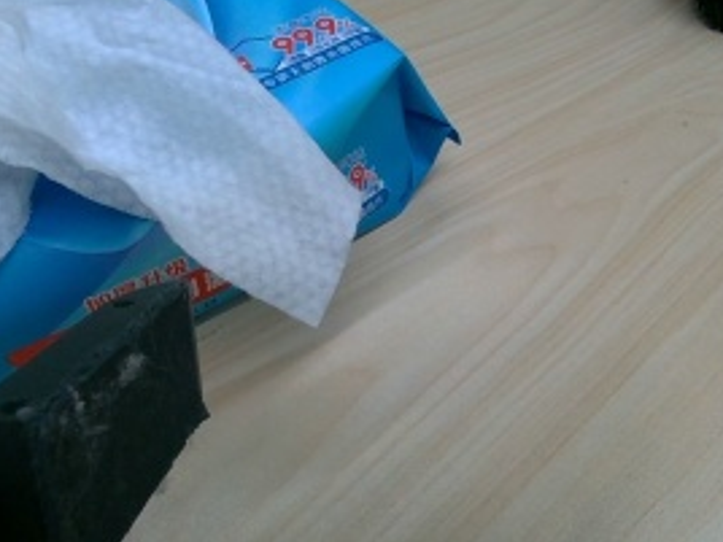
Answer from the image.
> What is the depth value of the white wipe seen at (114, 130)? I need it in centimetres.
13.6cm
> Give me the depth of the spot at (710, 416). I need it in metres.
0.157m
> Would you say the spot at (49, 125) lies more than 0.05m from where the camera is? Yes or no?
yes
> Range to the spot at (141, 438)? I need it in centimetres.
7.6cm
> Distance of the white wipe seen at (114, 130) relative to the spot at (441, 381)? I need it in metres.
0.105m
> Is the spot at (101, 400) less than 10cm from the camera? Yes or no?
yes
